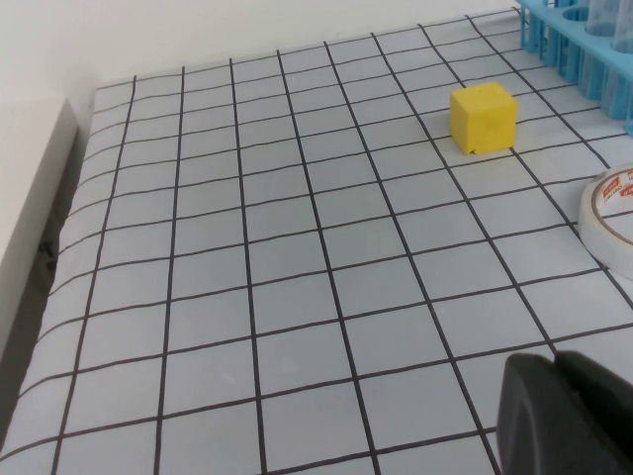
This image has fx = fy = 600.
Question: From this vantage point, how far off is the surface at (x=439, y=381)?
Answer: about 30.4 cm

Question: How far is the surface at (x=307, y=296) from where the picture was taken?
Answer: about 36.4 cm

Question: What depth would a depth sensor at the camera report for the surface at (x=429, y=440)?
Answer: about 28.0 cm

Question: Of the two, the surface at (x=511, y=204) and the surface at (x=391, y=332), which one is farther back?
Answer: the surface at (x=511, y=204)

Question: Looking at this photo, what's the depth of the surface at (x=210, y=291)?
Answer: about 37.8 cm

Question: How far is the surface at (x=395, y=286) from the surface at (x=511, y=204)?
Answer: about 10.9 cm

Question: Give the depth of the surface at (x=395, y=286) relative to the camera.
Answer: about 36.1 cm

